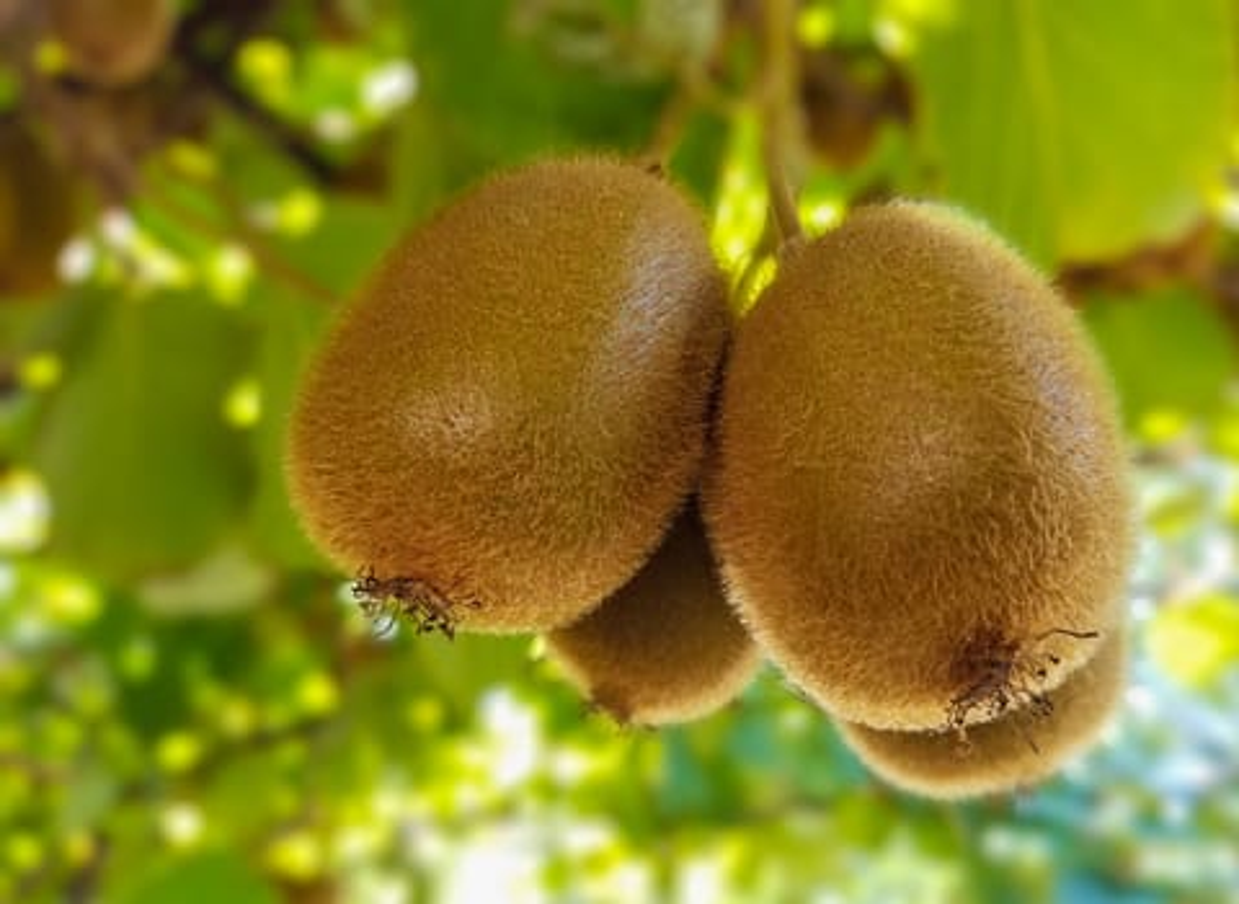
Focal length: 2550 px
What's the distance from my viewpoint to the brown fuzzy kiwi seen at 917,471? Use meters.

Around 0.284 meters.

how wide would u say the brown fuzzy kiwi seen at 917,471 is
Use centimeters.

Around 4.8 centimeters.

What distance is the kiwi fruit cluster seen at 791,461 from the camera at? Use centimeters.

Around 29.3 centimeters.

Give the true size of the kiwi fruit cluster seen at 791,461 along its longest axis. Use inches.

Around 3.9 inches.

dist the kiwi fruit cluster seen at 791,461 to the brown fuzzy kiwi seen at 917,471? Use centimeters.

Around 1.6 centimeters.

